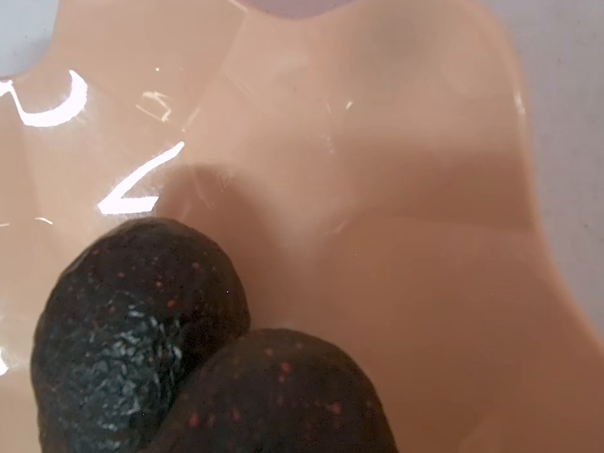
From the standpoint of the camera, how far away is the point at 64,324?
0.374 ft

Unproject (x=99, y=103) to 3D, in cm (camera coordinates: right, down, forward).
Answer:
(-7.0, -3.9, 14.5)

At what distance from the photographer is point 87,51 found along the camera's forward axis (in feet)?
0.444

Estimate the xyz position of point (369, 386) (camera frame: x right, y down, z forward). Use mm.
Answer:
(14, 32, 93)

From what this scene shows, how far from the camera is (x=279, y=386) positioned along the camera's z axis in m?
0.080

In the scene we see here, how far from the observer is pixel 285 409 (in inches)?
3.06

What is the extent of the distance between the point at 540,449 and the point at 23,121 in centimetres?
17.7

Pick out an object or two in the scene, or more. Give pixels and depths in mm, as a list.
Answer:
- glossy peach scalloped bowl (339,168): 130 mm
- dark pear-shaped avocado (264,402): 78 mm

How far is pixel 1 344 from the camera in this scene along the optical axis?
0.164 metres

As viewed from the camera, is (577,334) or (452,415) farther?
(452,415)

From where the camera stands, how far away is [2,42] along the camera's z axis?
8.73 inches

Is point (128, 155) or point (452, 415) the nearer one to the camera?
point (452, 415)

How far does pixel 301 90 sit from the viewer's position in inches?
4.81

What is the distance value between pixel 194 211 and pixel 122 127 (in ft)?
0.121

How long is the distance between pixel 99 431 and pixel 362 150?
0.099 m

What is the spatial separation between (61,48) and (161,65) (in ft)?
0.111

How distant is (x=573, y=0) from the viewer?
152mm

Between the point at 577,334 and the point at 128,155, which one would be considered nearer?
the point at 577,334
